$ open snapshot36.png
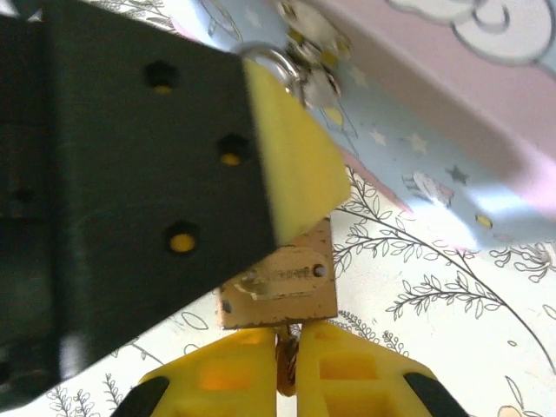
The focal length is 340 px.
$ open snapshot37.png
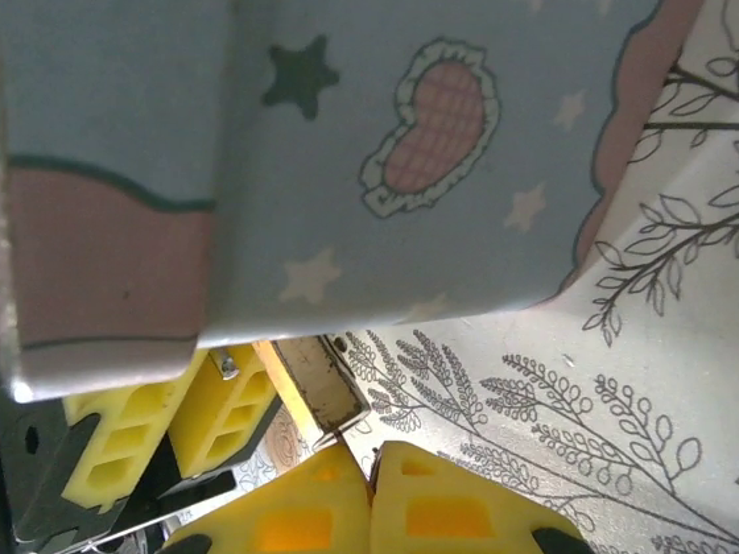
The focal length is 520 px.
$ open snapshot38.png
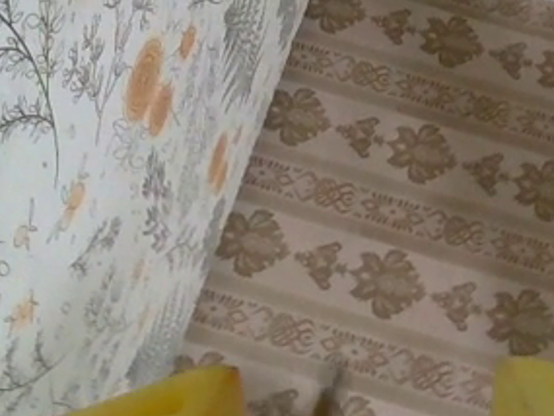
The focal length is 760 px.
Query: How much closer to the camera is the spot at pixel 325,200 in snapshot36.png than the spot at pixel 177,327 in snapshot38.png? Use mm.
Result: 542 mm
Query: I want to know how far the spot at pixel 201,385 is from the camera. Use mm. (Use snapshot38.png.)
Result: approx. 88 mm
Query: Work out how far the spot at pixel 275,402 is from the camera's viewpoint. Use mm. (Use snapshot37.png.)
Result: approx. 148 mm
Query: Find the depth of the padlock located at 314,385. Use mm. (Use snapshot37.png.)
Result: approx. 99 mm
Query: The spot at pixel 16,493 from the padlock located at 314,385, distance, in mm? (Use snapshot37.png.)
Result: approx. 72 mm
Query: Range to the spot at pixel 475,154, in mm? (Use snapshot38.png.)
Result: approx. 772 mm
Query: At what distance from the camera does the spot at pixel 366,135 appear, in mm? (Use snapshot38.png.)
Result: approx. 780 mm
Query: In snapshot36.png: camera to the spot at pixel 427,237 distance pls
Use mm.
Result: approx. 134 mm
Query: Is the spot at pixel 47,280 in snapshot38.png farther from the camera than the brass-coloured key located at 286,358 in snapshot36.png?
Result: yep
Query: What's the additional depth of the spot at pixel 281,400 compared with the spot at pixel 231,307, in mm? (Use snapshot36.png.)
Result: approx. 48 mm
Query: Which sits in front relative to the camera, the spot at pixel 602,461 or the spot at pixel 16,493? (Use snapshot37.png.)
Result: the spot at pixel 602,461
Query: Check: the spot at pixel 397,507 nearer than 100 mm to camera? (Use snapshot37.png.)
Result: yep
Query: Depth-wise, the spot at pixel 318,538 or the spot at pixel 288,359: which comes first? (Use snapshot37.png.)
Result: the spot at pixel 318,538
